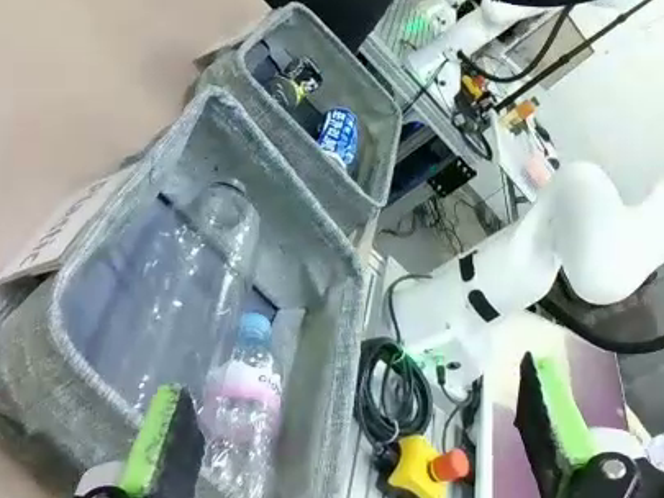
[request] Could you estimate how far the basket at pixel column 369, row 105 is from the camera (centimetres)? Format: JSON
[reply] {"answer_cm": 82.8}
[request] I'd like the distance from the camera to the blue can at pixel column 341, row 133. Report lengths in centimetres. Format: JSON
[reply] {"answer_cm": 72.6}
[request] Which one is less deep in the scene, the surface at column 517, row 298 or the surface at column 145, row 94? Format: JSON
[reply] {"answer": "surface at column 145, row 94"}
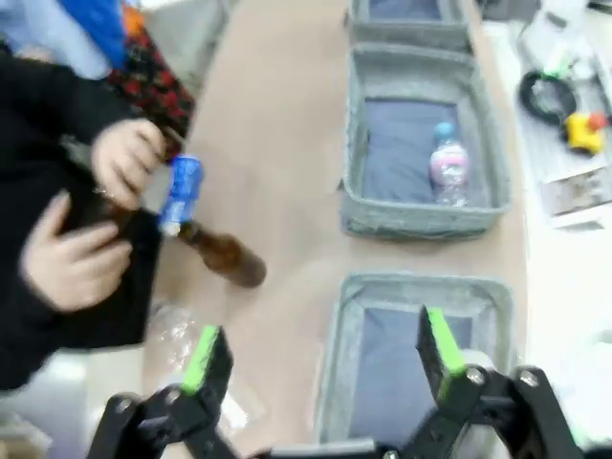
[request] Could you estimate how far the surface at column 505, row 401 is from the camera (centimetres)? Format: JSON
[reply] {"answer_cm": 8.3}
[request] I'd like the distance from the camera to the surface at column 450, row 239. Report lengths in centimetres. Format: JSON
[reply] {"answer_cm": 47.6}
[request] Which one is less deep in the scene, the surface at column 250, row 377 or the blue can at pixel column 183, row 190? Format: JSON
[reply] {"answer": "surface at column 250, row 377"}
